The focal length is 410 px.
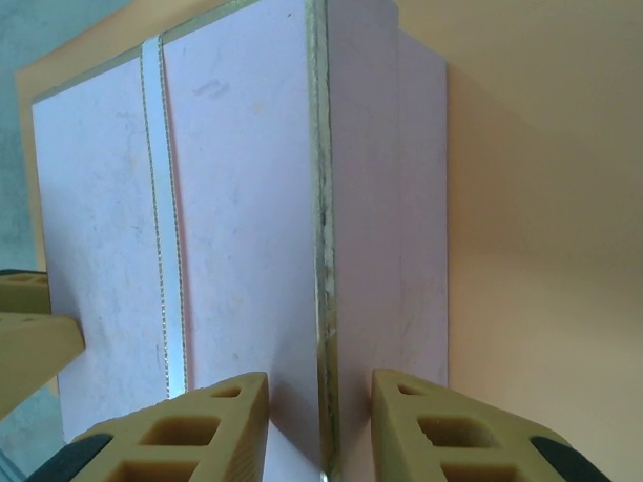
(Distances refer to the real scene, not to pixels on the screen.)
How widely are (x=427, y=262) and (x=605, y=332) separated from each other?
0.051m

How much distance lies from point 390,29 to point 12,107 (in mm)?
402

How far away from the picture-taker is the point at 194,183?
0.102m

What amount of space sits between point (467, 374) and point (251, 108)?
109 mm

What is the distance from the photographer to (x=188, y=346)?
111 mm

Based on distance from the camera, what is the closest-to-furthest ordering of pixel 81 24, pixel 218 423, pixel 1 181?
pixel 218 423, pixel 81 24, pixel 1 181

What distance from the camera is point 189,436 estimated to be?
73mm

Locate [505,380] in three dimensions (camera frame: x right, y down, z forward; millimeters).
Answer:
(58, 44, 131)

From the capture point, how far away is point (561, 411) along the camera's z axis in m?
0.122

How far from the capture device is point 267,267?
0.090m

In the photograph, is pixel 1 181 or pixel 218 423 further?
pixel 1 181

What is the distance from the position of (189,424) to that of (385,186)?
0.063 metres

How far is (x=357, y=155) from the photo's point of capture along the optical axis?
0.085 m

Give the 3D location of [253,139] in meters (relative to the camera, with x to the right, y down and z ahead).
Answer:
(-0.015, -0.022, 0.088)

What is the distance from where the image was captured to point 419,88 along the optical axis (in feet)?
0.379

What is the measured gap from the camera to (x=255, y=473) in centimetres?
8.0

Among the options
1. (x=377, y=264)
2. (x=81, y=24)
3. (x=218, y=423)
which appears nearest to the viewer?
(x=218, y=423)

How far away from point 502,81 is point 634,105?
0.111 ft

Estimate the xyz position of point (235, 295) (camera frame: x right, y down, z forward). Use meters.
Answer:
(-0.020, 0.013, 0.097)

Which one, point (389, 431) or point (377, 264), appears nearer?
point (389, 431)

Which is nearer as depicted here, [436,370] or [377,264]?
[377,264]

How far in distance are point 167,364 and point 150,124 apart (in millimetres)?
68

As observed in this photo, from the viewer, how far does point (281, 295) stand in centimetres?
8.8
